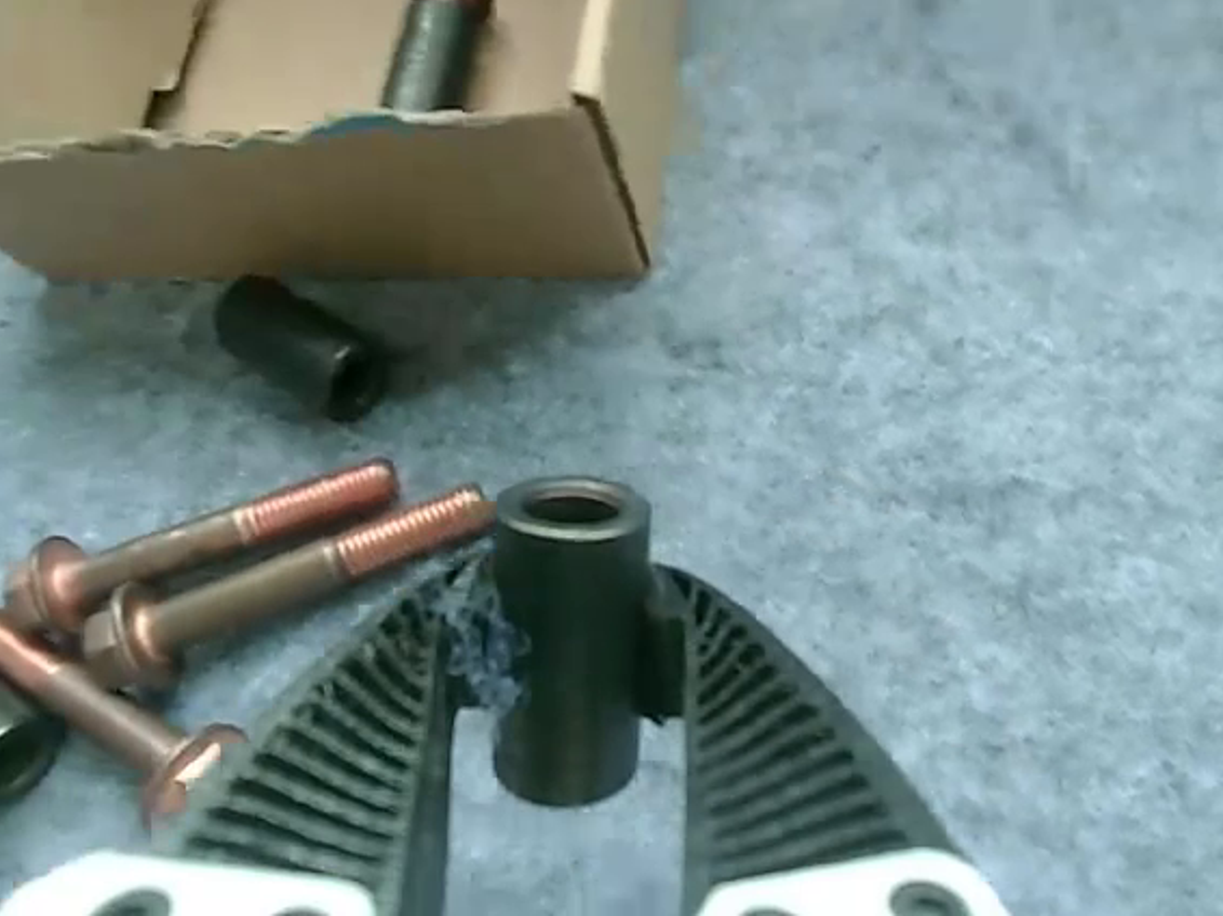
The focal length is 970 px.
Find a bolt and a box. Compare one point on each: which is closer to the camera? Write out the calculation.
Bolt: pixel (61, 582), depth ≈ 18.3 cm
Box: pixel (152, 57), depth ≈ 24.1 cm
Comparison: 18.3 < 24.1
Closer: bolt
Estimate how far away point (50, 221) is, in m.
0.204
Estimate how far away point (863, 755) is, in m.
0.090
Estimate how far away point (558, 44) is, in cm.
22.8
